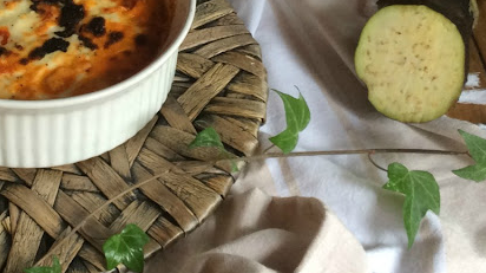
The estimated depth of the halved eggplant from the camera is 901 millimeters.
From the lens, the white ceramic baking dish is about 780 millimeters away.
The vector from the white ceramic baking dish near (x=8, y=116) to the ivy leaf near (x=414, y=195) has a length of 240 millimeters.
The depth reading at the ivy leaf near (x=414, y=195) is 825 millimeters.
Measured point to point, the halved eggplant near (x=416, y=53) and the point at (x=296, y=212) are 147 millimeters apart.
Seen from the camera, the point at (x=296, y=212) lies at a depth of 819 millimeters.
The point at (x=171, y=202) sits 814 millimeters from the camera.
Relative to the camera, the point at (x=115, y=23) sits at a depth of 851 millimeters.
